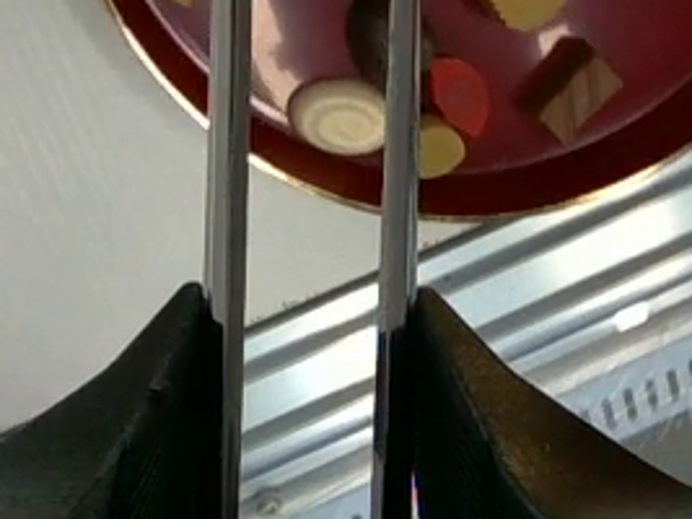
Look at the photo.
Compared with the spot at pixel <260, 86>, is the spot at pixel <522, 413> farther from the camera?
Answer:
Nope.
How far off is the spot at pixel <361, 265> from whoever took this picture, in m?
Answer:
0.40 m.
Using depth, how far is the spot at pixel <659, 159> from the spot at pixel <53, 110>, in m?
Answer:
0.22 m.
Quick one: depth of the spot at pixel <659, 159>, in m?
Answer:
0.39 m.
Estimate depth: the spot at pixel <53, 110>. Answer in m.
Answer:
0.35 m.
